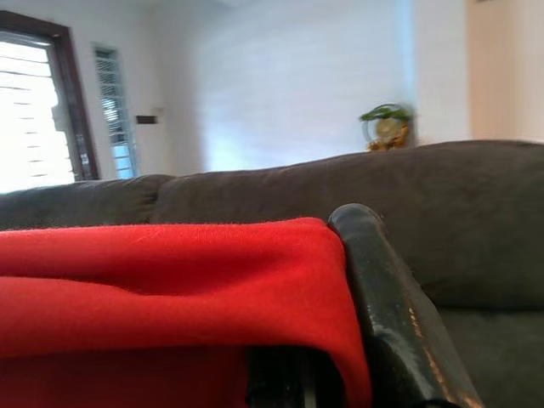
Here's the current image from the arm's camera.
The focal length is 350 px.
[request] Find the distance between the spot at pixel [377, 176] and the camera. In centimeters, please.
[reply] About 48.9 cm from the camera.
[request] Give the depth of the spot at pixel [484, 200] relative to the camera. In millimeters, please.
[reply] Approximately 435 mm.
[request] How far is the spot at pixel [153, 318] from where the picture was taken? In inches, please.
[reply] 2.7 in, roughly.
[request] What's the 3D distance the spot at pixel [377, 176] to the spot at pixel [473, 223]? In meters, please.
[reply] My estimate is 0.136 m.
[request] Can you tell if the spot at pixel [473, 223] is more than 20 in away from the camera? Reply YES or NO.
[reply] NO.
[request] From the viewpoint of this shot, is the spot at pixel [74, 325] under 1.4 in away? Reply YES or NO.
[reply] NO.
